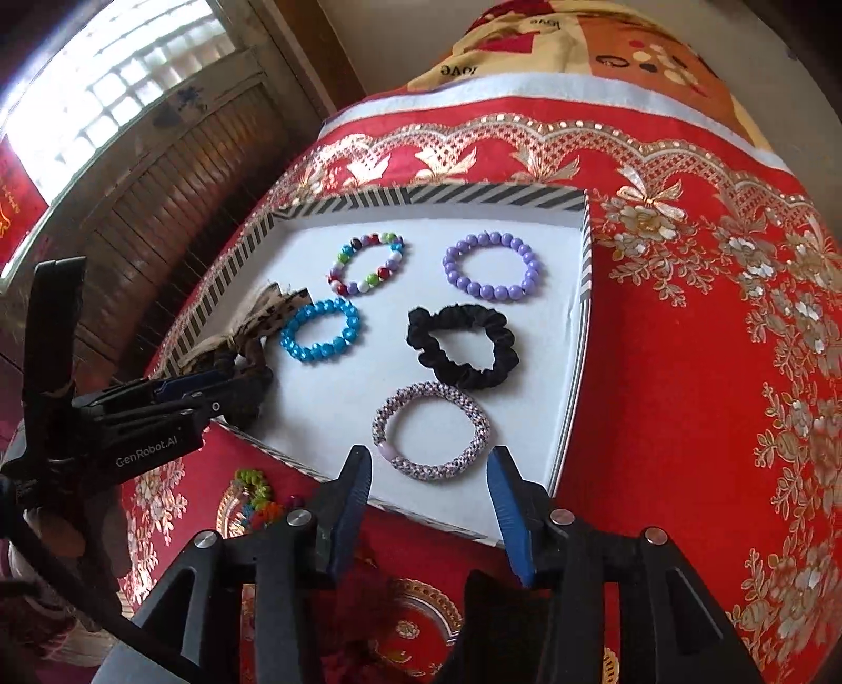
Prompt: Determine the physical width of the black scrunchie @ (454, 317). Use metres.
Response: 0.053

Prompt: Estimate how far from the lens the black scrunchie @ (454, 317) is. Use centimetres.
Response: 19.4

